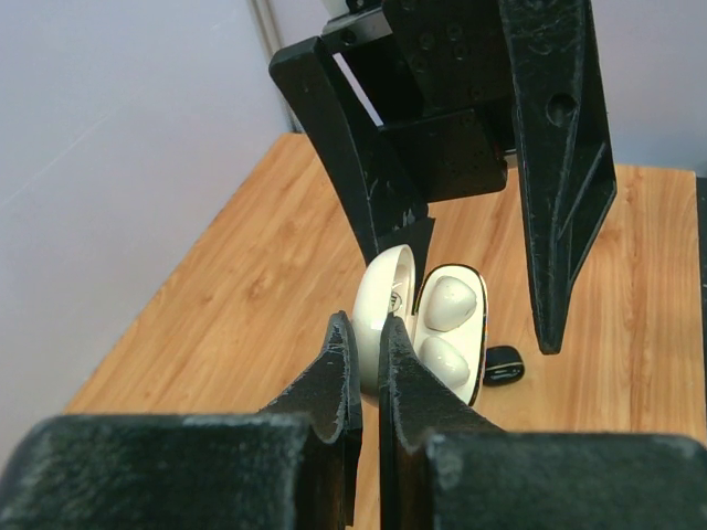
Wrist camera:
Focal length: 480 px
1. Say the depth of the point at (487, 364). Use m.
That's 0.515 m.
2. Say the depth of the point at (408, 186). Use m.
That's 0.206 m.
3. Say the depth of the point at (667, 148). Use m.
That's 0.715 m.
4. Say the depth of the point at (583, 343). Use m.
That's 0.534 m.
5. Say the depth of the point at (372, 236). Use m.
That's 0.181 m.
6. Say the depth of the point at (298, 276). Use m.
That's 0.685 m.
